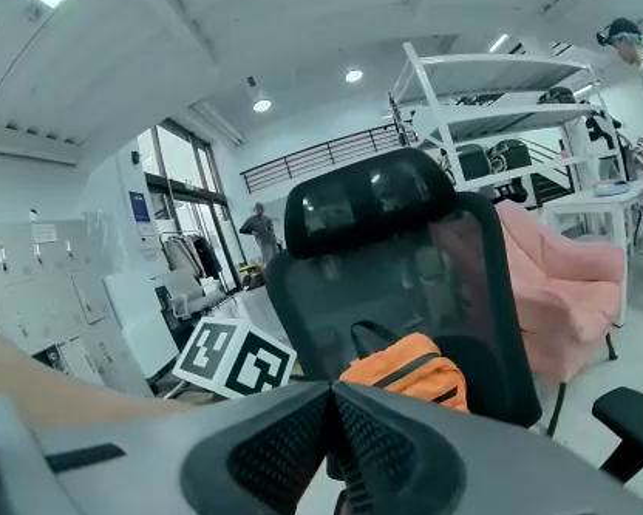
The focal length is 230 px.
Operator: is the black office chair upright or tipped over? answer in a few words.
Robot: it's upright
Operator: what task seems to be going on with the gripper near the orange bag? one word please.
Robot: grasping
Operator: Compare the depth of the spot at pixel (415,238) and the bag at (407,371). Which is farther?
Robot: The spot at pixel (415,238) is deeper.
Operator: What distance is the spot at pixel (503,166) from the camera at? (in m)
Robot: Somewhere near 1.31 m.
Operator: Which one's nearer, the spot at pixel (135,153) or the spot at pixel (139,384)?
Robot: Going with the spot at pixel (139,384).
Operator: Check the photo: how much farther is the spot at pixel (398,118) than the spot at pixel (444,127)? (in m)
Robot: 0.53 m.
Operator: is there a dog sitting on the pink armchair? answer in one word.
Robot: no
